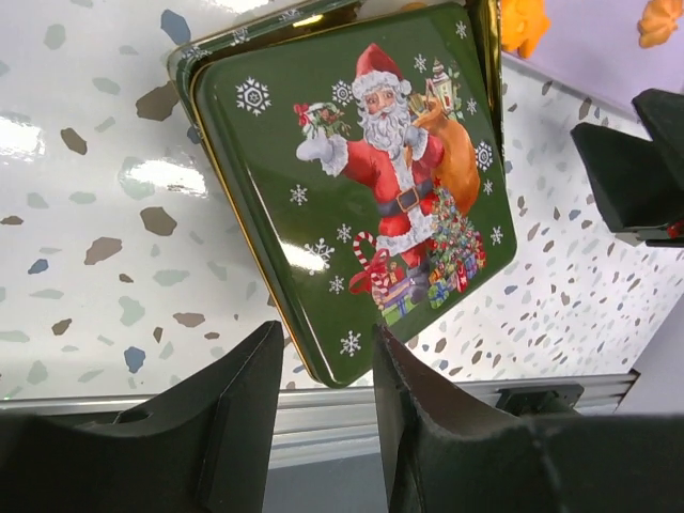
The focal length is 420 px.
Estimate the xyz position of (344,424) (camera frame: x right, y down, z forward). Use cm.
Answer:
(-0.4, 16.3, 41.0)

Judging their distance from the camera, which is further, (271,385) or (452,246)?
(452,246)

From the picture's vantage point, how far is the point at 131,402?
289 millimetres

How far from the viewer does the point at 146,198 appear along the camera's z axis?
0.23 metres

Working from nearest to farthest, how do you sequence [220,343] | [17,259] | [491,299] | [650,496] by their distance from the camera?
[650,496] < [17,259] < [220,343] < [491,299]

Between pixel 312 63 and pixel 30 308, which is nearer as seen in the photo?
pixel 312 63

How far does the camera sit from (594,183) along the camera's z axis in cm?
29.7

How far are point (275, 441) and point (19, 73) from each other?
32.1 cm

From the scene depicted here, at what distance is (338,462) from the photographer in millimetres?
430

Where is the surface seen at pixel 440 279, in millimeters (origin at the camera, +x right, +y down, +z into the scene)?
(54, 11, 244)

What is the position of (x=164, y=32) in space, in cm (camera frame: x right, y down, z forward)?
(-9.0, -11.1, 20.1)

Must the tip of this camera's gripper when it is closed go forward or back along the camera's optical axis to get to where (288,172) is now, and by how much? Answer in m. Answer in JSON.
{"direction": "forward", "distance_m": 0.033}

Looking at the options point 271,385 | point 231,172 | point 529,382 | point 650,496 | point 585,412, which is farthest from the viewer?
point 585,412

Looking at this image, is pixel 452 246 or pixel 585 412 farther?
pixel 585 412

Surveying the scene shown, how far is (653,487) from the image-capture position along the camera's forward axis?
0.097 feet

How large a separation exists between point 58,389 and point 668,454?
31.5cm

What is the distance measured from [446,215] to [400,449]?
0.595ft

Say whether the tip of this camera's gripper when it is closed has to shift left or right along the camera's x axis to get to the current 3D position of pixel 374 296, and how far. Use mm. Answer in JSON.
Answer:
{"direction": "right", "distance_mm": 21}

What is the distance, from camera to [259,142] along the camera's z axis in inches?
6.83

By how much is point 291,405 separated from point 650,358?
0.70 m

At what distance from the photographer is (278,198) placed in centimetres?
18.1

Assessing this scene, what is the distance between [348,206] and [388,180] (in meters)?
0.03

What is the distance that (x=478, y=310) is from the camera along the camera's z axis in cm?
43.2

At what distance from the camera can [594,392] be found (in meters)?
0.70

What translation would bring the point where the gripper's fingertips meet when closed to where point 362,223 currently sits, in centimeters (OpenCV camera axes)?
(1.5, -4.2, 5.9)

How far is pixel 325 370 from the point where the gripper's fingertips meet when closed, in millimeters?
65

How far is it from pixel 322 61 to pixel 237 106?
44 mm
